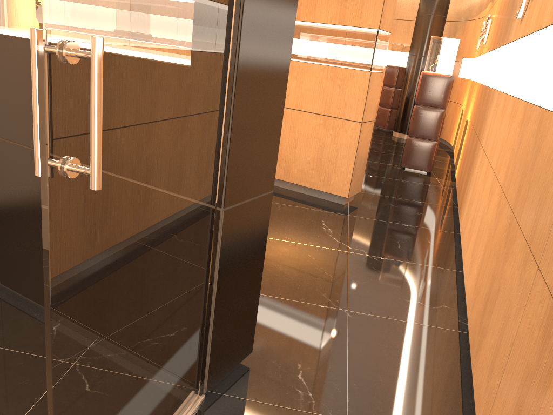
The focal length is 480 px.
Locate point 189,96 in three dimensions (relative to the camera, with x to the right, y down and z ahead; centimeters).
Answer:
(-27, -34, 149)

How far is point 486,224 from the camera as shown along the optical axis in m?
3.11

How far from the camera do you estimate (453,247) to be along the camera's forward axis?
4.49 meters

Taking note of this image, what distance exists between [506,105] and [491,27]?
3917 millimetres

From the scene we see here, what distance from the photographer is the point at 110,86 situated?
112cm

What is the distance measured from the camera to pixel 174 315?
173cm

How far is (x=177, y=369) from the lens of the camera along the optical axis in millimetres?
1870

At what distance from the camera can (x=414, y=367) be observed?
2.63 metres

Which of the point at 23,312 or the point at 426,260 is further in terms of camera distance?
the point at 426,260

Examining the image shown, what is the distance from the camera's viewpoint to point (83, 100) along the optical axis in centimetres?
105

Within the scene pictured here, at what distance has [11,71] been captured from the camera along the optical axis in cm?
233

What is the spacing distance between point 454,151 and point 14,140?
7.96m

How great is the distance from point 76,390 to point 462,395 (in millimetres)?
1961

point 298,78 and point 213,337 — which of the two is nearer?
point 213,337

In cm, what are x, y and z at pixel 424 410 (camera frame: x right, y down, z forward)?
(71, 98, 231)

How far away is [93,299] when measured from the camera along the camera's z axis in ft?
4.08

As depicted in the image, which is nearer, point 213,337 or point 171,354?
point 171,354

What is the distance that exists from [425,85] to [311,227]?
12.4ft

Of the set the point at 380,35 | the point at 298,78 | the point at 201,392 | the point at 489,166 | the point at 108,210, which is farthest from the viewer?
the point at 298,78

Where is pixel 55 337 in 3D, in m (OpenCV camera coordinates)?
(-0.52, 0.31, 1.13)

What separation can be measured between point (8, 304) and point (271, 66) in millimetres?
2026

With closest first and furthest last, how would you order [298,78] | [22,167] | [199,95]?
[199,95] < [22,167] < [298,78]

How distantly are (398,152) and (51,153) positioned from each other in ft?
27.9
